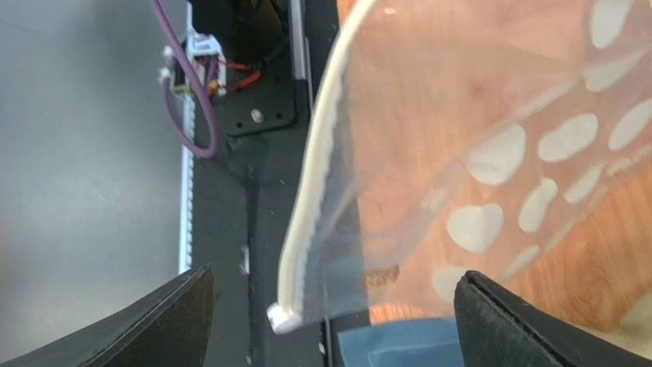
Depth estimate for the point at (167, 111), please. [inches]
21.0 inches.
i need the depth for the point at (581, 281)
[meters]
0.373 meters.
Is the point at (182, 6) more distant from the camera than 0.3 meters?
Yes.
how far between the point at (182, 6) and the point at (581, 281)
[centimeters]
49.5 centimeters.
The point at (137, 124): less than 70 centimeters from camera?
Yes.
